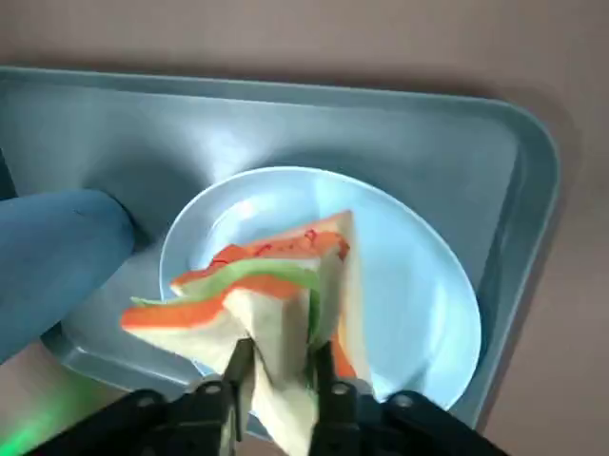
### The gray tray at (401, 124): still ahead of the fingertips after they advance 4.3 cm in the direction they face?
no

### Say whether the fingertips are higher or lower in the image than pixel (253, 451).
higher

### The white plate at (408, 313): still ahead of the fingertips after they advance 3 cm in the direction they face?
yes

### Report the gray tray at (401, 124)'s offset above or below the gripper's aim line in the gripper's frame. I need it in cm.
10.0 up

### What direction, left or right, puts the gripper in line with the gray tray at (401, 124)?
right

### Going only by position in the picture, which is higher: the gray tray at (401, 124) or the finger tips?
the gray tray at (401, 124)

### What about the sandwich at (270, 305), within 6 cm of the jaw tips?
yes

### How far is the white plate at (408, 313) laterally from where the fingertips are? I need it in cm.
6.4 to the right

